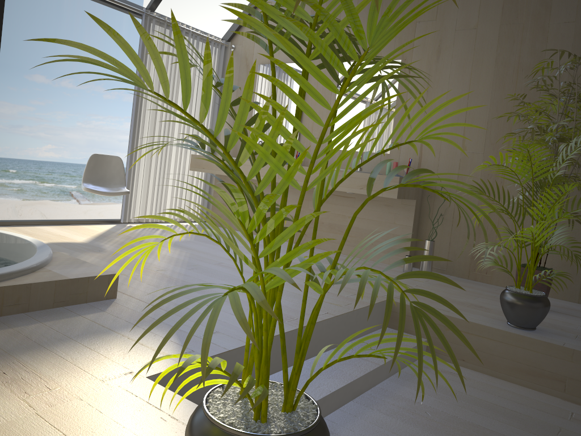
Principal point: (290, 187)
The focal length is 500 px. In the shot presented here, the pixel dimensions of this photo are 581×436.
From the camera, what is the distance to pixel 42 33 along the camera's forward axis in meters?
13.6

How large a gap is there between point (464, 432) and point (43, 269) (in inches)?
78.6

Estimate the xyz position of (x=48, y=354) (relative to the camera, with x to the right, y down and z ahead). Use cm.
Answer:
(-83, 57, 172)

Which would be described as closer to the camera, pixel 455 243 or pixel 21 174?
pixel 455 243

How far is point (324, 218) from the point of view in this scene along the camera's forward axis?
4843mm

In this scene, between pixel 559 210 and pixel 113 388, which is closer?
pixel 113 388

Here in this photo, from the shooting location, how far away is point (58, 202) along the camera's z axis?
46.6 feet

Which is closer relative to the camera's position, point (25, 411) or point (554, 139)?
point (25, 411)

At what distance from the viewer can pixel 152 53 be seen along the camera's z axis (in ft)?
2.47

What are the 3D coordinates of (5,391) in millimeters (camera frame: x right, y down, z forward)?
(-815, 582, 1436)

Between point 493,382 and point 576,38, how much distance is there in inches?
104

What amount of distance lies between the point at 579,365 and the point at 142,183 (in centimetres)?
402

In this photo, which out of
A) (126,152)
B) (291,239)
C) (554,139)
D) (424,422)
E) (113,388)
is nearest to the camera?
(291,239)

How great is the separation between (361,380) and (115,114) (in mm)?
14062

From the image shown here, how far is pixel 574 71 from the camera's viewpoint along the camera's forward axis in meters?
3.76

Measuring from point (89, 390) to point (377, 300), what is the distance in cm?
192

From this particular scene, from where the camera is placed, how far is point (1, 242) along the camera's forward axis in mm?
2963

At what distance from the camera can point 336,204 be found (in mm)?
4770

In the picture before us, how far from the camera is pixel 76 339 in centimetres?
189

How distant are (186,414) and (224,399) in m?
0.46

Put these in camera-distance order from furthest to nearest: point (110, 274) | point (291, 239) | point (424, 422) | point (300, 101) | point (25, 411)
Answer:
point (110, 274) > point (424, 422) > point (25, 411) > point (291, 239) > point (300, 101)

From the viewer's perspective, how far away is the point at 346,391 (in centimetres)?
219

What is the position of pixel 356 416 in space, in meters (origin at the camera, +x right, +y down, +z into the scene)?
(0.28, 0.95, 2.10)
